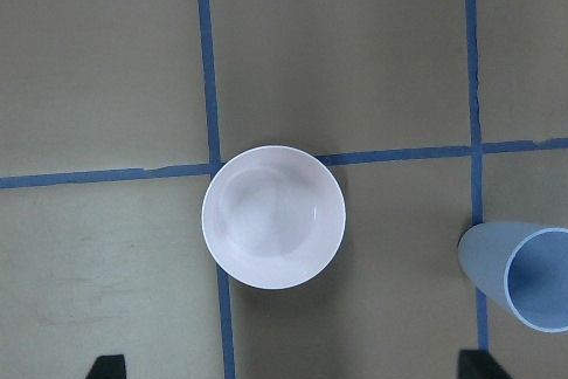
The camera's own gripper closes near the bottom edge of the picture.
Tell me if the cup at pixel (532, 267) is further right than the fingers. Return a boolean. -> True
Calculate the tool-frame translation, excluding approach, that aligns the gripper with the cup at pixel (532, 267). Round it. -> Shift 24 cm right and 6 cm down.
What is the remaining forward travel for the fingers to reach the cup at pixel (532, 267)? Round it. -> Around 31 cm forward.
